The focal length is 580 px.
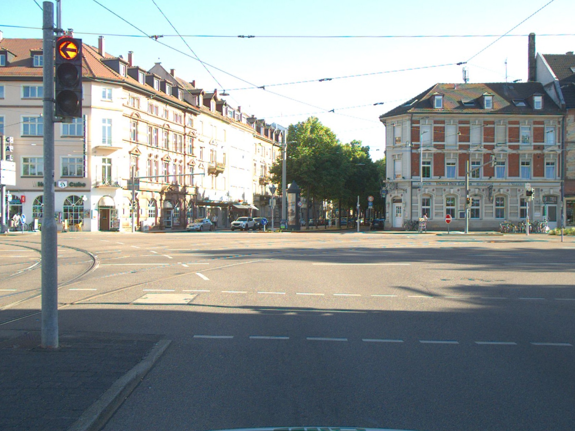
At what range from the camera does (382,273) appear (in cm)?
1429

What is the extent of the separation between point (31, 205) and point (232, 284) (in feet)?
169

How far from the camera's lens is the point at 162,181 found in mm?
67775

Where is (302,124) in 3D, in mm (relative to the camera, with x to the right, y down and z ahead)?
(1780, -10503, 70050)

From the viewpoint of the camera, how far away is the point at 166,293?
10246 millimetres

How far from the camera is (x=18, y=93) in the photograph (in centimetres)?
5709

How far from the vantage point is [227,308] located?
8972mm

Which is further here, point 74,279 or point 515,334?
point 74,279

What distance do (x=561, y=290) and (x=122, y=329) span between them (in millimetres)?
8905

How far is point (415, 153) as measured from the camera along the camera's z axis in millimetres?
57815

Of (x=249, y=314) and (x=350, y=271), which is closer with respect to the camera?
(x=249, y=314)

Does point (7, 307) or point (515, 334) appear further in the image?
point (7, 307)

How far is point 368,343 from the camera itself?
6857 mm

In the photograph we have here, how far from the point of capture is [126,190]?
59.9 meters

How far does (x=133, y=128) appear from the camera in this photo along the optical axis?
202 feet

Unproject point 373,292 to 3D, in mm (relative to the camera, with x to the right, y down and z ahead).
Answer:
(1635, 1411, 11076)

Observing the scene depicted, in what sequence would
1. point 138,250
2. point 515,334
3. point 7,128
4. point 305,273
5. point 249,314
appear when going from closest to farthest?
point 515,334
point 249,314
point 305,273
point 138,250
point 7,128

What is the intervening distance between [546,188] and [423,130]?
44.4 feet

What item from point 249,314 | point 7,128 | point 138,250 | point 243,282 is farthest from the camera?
point 7,128

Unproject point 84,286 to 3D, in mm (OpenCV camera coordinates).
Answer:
(-3860, 1291, 11042)

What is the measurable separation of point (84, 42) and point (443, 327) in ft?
18.3

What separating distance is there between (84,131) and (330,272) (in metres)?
48.1

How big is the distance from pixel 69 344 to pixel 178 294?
4.00 metres
